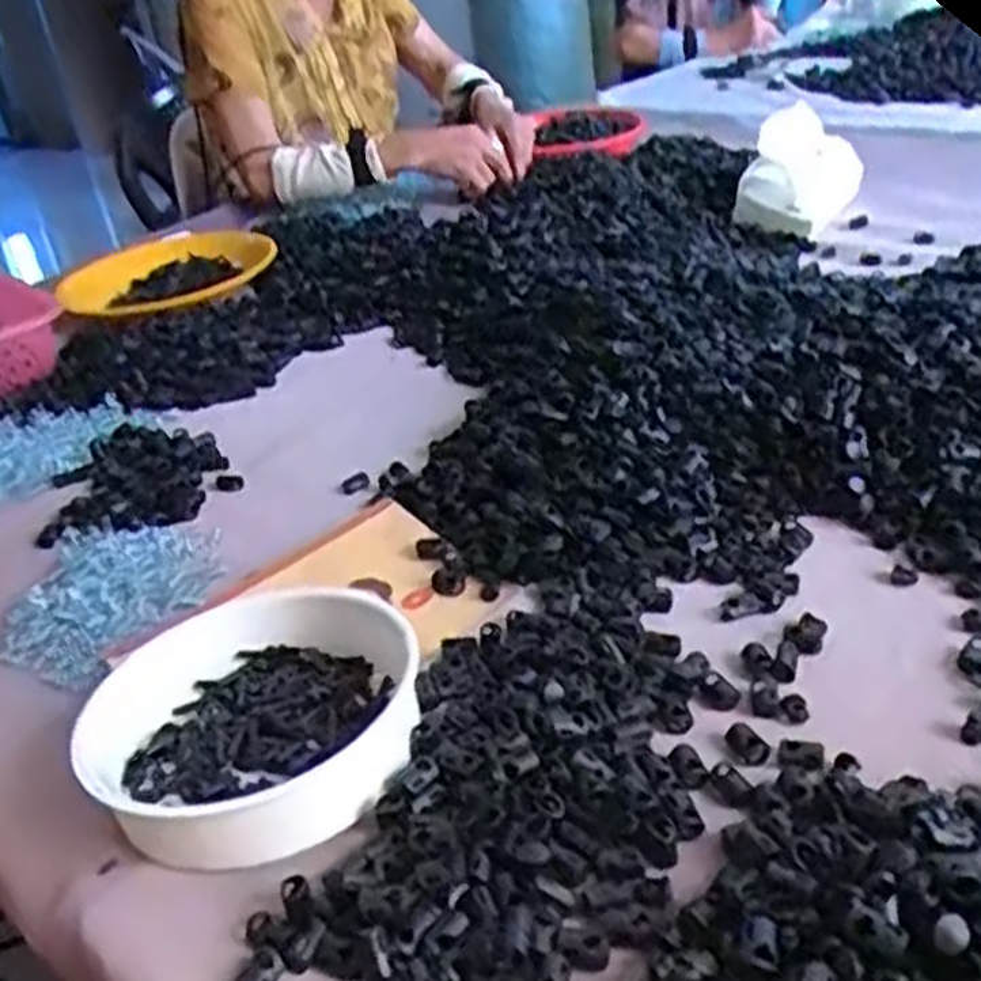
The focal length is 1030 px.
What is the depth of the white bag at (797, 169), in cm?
110.8
